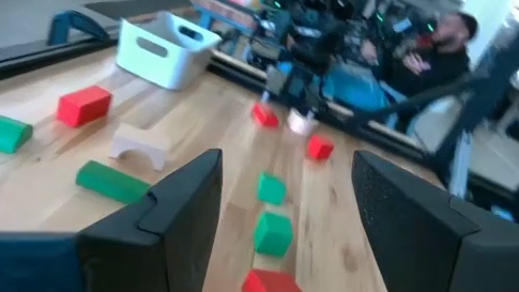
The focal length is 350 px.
Input: In this wrist-cam shot, is the red block at column 82, row 104 on the left or the right side of the fingers?
Output: Left.
Input: Looking at this frame, how far are the fingertips from the green cube at column 273, row 237?
Output: Approx. 26.1cm.
Input: Would the hand remain short of the red block at column 82, row 104 following a 55cm forward move along its axis?
Output: Nope.
